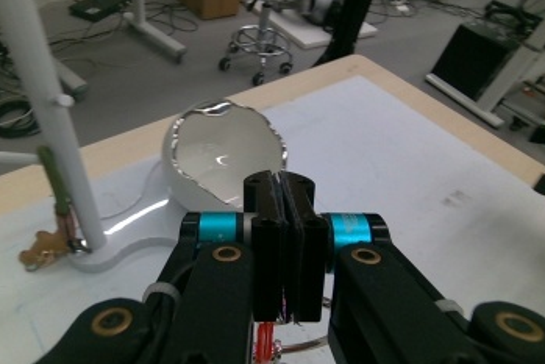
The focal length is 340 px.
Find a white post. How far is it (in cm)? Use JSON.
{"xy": [16, 13], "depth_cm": 17.2}
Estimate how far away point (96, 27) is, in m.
1.935
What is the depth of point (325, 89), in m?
0.628
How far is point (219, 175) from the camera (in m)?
0.413
